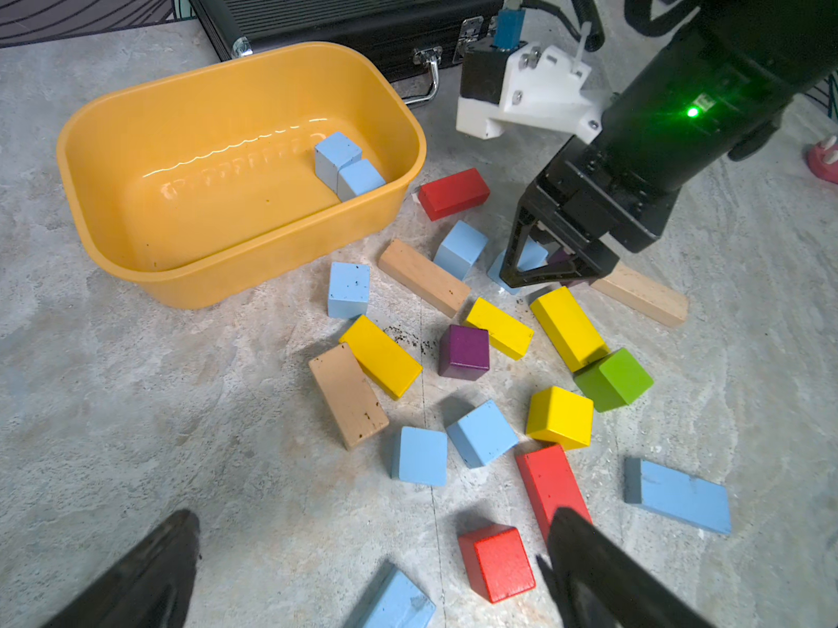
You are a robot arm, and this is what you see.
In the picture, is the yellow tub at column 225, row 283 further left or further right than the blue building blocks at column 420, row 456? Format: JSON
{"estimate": "left"}
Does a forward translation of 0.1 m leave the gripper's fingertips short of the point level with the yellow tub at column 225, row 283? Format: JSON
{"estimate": true}
